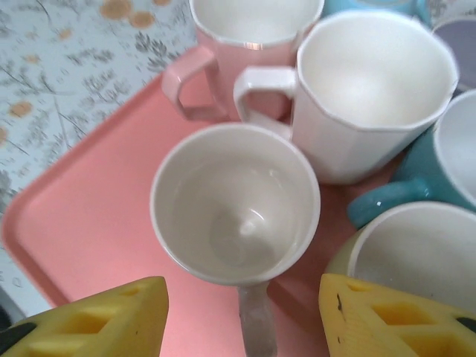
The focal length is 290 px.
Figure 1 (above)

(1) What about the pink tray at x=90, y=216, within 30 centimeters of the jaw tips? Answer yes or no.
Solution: yes
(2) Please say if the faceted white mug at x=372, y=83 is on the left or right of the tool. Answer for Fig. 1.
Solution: right
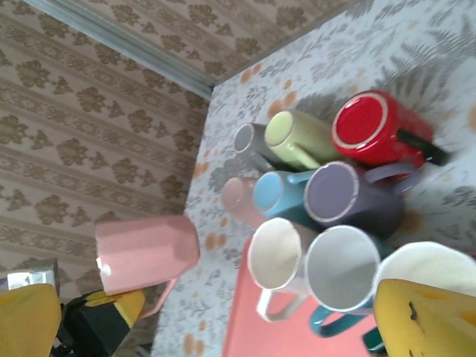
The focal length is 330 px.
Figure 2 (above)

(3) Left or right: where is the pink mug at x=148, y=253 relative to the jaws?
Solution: left
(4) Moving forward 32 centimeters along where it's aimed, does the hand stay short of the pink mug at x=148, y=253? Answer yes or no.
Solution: no
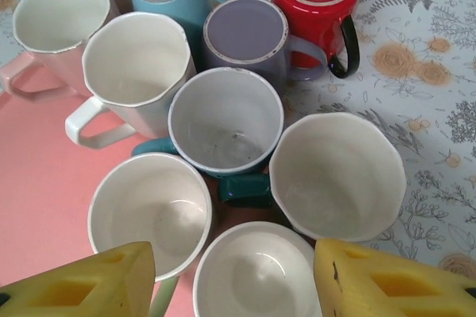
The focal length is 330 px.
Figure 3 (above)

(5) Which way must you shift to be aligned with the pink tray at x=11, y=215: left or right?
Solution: left
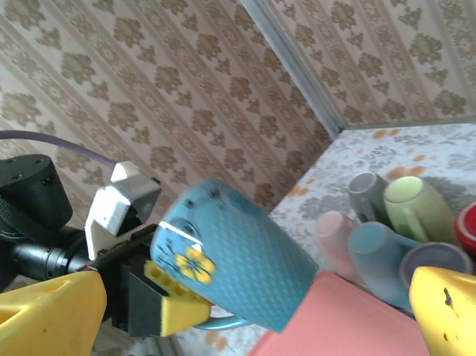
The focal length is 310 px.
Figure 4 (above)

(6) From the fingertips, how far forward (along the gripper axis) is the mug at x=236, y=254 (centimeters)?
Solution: approx. 8.7 centimeters
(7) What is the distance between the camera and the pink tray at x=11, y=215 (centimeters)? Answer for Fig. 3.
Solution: approx. 31.9 centimeters
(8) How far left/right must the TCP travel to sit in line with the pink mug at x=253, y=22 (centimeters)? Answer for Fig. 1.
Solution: right 1.0 centimeters
